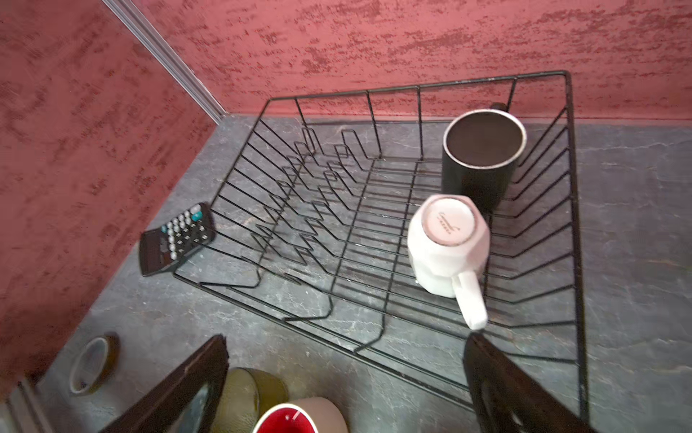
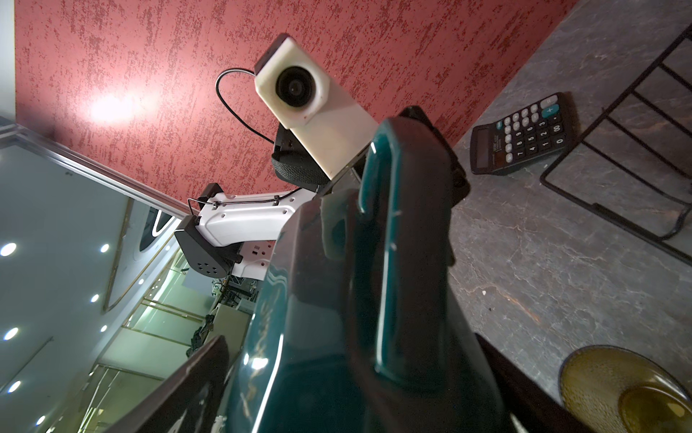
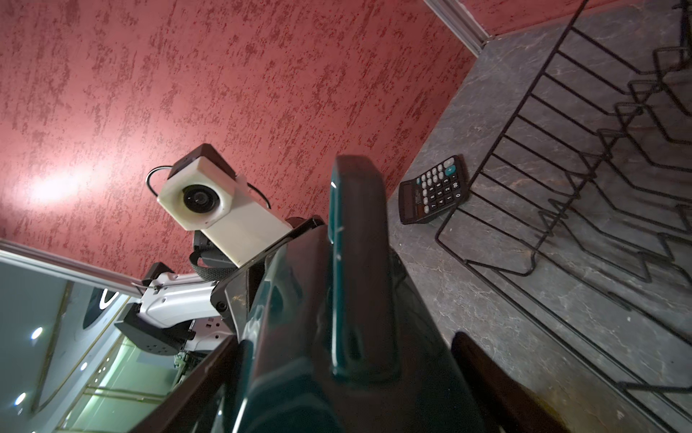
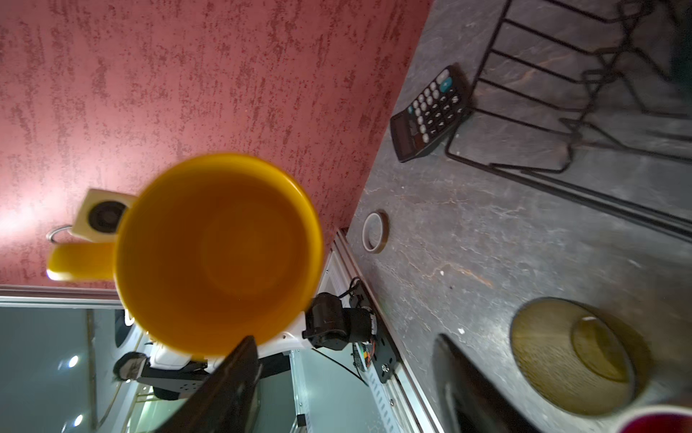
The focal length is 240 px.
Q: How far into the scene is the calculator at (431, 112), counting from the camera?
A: 17.4 inches
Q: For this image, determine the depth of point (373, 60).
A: 23.7 inches
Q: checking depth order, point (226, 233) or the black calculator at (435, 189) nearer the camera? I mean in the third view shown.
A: point (226, 233)
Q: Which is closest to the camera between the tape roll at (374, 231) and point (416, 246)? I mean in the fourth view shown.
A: point (416, 246)
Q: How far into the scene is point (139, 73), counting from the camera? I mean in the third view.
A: 21.1 inches
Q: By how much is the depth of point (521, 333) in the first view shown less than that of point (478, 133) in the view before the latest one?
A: 9.0 inches
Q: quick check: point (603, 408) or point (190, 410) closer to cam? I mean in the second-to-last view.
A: point (190, 410)
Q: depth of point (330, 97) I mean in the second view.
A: 5.7 inches
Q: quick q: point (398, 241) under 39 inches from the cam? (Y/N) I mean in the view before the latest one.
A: Y
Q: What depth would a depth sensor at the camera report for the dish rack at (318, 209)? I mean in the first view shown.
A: 17.8 inches
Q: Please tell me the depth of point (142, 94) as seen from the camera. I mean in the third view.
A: 21.7 inches
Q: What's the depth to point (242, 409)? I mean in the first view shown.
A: 10.8 inches
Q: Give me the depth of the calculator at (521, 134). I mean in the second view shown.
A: 16.6 inches
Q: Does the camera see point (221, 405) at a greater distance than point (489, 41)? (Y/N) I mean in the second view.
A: N
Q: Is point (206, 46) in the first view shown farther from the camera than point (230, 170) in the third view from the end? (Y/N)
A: N
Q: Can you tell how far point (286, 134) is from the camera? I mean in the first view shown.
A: 23.5 inches
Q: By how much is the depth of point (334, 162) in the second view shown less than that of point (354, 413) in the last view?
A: 14.1 inches
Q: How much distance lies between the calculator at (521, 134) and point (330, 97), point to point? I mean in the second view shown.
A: 16.8 inches
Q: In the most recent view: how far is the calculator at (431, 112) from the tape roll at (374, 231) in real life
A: 10.5 inches
